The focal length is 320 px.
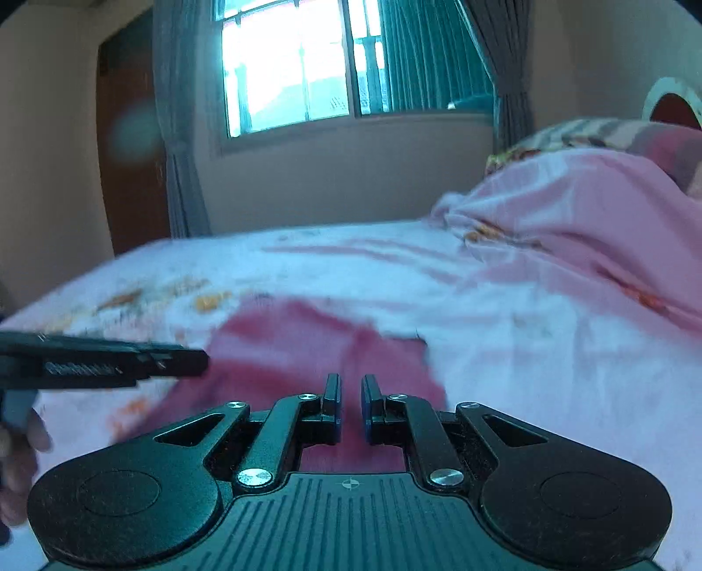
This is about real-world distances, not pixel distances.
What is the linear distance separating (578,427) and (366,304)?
0.274 metres

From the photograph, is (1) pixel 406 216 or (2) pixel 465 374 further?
(1) pixel 406 216

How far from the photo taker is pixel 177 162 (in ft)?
5.254

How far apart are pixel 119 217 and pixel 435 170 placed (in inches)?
88.78

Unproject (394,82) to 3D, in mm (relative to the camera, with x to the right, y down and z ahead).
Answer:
(362, -1743, 2132)

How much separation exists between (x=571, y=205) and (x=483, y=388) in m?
0.312

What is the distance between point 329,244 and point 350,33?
61.52 inches

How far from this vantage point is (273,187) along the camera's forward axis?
1666 millimetres

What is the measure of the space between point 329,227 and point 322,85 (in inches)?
46.55

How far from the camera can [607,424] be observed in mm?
161

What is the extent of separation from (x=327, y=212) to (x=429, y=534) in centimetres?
168.4

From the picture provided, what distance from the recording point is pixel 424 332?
314mm

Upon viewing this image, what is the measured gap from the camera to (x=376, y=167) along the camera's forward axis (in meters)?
1.510

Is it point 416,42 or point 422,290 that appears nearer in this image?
point 422,290

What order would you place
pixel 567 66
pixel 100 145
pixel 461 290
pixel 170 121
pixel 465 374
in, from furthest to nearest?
pixel 100 145 > pixel 170 121 > pixel 567 66 > pixel 461 290 > pixel 465 374

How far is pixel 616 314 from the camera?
27.3 centimetres

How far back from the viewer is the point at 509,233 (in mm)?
475

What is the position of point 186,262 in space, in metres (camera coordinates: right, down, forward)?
(-0.423, -0.106, 0.772)

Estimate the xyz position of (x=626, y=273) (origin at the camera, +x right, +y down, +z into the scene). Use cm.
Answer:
(34.9, -3.7, 29.6)

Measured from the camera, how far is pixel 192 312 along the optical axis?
441 mm

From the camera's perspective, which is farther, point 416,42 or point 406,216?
point 416,42

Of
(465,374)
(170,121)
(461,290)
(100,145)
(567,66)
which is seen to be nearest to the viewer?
(465,374)

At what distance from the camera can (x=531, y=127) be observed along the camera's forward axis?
1.186 meters
